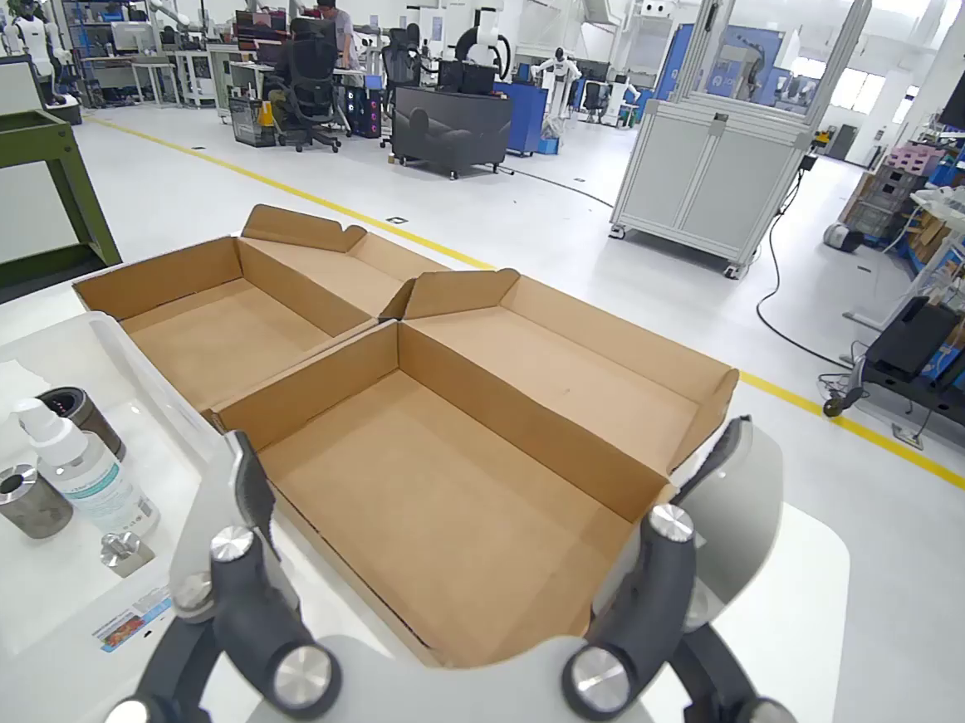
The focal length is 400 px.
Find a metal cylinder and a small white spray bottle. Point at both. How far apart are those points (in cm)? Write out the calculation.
Metal cylinder: pixel (68, 402), depth ≈ 32.1 cm
Small white spray bottle: pixel (75, 459), depth ≈ 24.3 cm
Offset in the image plane ≈ 9.7 cm
Depth offset = 32.1 - 24.3 = 7.8 cm
Straight-line distance = √(offset in the image plane² + depth offset²) = √(9.7² + 7.8²) = 12.4 cm
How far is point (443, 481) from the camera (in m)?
0.37
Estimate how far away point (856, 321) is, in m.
1.92
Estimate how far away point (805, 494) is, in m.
1.07
